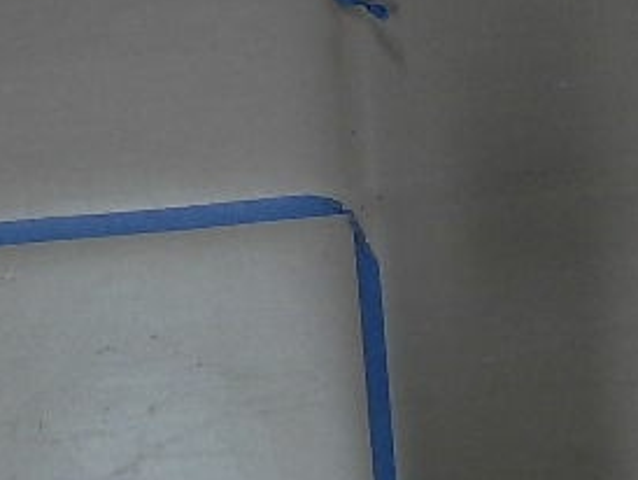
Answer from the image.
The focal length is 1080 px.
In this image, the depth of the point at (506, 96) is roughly 46.4 cm.
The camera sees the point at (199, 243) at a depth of 47.2 cm.
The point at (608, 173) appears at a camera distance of 46.4 cm.
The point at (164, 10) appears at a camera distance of 46.7 cm.
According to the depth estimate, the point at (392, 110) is 46.6 cm from the camera.
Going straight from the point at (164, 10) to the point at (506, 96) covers 14.9 cm.
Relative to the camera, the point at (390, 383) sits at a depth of 47.3 cm.
